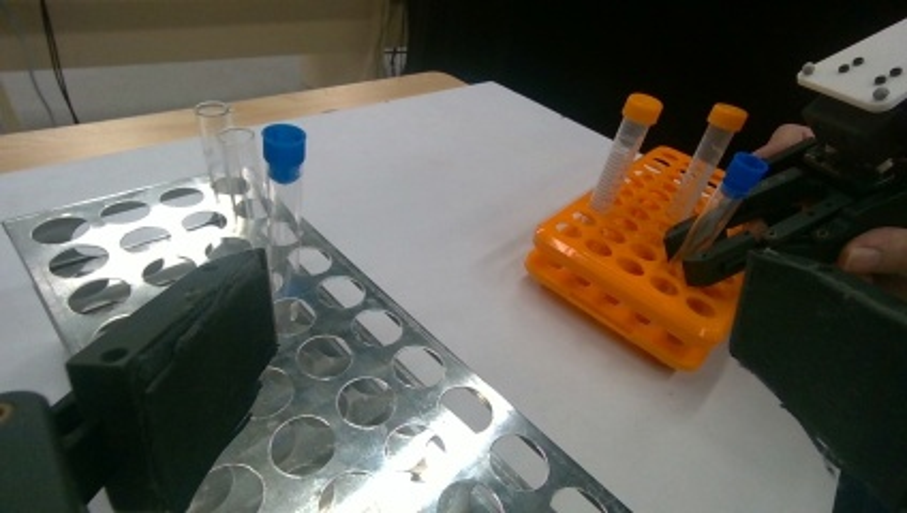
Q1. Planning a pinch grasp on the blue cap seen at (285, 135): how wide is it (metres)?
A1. 0.015m

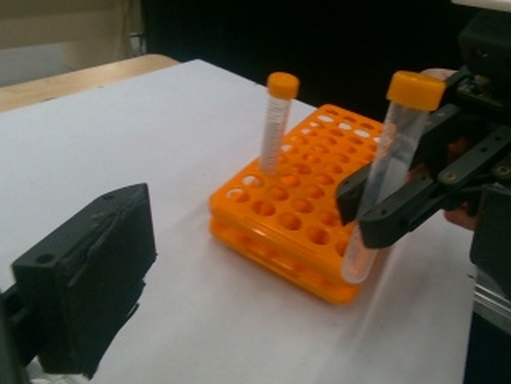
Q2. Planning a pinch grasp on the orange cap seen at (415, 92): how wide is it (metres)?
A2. 0.013m

